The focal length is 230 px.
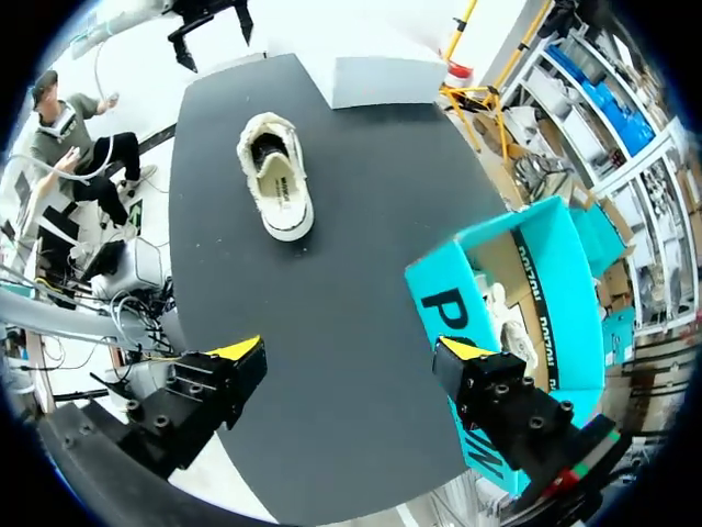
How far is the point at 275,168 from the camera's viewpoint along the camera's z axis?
1.064 ft

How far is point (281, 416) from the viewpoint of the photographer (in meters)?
0.27

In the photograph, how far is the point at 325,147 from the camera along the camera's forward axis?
405 mm

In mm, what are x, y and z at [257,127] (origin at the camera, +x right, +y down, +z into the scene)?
(-151, -213, 301)

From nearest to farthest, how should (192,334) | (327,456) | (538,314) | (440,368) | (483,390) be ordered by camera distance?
1. (483,390)
2. (440,368)
3. (327,456)
4. (192,334)
5. (538,314)

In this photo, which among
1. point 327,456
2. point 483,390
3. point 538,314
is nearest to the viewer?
point 483,390

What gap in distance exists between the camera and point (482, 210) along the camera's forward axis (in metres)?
0.41

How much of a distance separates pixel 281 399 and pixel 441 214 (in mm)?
404

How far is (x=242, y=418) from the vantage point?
0.26 meters

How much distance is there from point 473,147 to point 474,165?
1.47 meters

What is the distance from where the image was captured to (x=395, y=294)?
1.120ft

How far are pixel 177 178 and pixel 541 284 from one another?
2.518ft

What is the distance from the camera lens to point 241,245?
0.33m

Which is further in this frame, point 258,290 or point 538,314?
point 538,314

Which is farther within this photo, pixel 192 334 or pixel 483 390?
pixel 192 334

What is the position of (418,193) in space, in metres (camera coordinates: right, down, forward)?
(0.122, -0.124, 0.399)

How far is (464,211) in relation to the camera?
1.320 ft

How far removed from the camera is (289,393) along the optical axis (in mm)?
283

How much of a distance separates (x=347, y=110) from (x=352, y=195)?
242mm

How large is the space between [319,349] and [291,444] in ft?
0.54

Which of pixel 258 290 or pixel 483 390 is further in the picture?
pixel 258 290

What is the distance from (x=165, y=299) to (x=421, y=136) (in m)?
1.23

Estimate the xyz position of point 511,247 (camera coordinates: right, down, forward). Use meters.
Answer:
(0.328, -0.029, 0.391)
